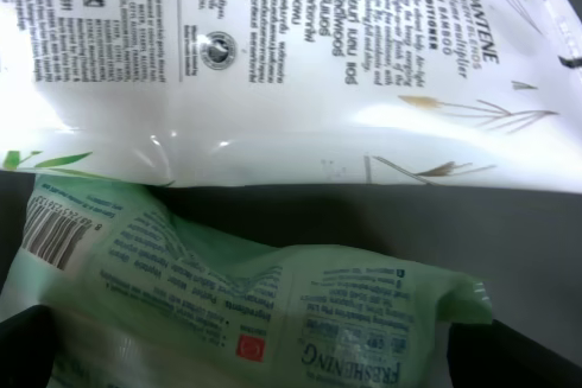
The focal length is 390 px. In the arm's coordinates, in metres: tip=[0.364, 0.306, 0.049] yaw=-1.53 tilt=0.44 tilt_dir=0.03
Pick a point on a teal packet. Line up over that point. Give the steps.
Teal packet: at (206, 317)
Where the gripper would land: (242, 328)
Gap right in the picture ≈ -0.008 m
Gap up in the picture ≈ 0.006 m
Picture right, in the arm's axes = (cos(yaw), sin(yaw)) = (cos(-1.53), sin(-1.53)) = (0.041, -0.999)
Picture up, in the arm's axes = (-sin(yaw), cos(yaw)) = (0.999, 0.041)
Move = gap right × picture right + gap up × picture up = -0.008 × (0.041, -0.999) + 0.006 × (0.999, 0.041) = (0.006, 0.008) m
Goal = tip + move = (0.364, 0.306) + (0.006, 0.008) = (0.370, 0.314) m
Length of the move = √(0.006² + 0.008²) = 0.010 m
Lined up before the move (within 0.02 m)? 0.010 < 0.02, so yes
